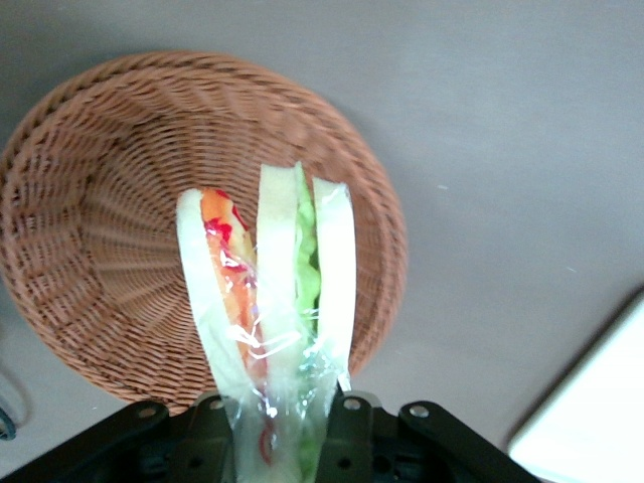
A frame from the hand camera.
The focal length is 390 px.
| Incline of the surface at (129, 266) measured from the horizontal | 2 degrees |
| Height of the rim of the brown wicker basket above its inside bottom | 44 millimeters |
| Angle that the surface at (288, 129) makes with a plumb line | 32 degrees |
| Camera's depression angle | 67 degrees |
